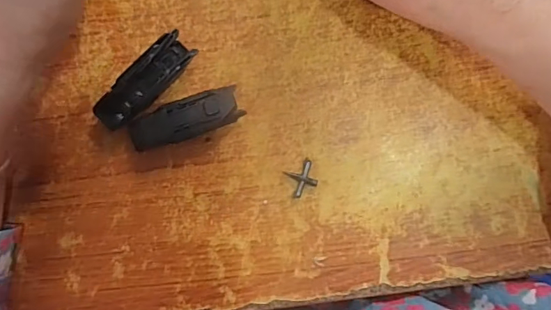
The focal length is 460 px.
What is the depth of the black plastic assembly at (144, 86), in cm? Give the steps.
Edge pixels: (102, 125), (183, 44)
Physical size ≈ 6.8 cm
Apparent size = sqrt((183 - 102)^2 + (125 - 44)^2) = 115 px
Distance = focal length * physical size / apparent size = 460 * 6.8 / 115 = 27.2 cm
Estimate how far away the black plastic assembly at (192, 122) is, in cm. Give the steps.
Edge pixels: (129, 137), (237, 102)
Physical size ≈ 6.7 cm
Apparent size = sqrt((237 - 129)^2 + (137 - 102)^2) = 114 px
Distance = focal length * physical size / apparent size = 460 * 6.7 / 114 = 27.0 cm
